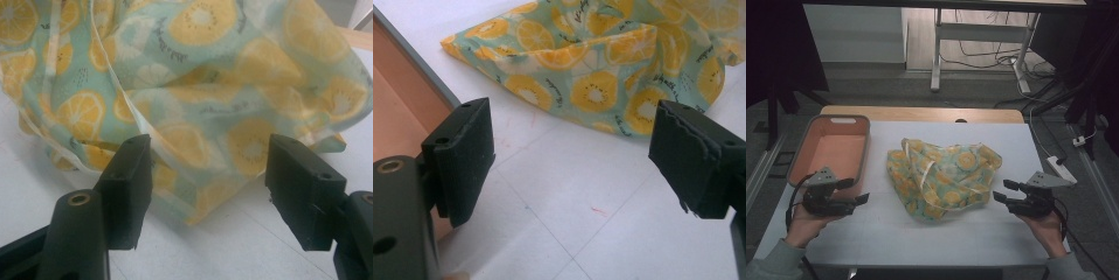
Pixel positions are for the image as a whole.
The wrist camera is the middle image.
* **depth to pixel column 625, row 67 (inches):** 9
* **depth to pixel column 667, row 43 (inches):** 9
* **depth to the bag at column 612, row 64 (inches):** 9
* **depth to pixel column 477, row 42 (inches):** 10
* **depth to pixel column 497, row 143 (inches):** 9
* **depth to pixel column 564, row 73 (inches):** 9
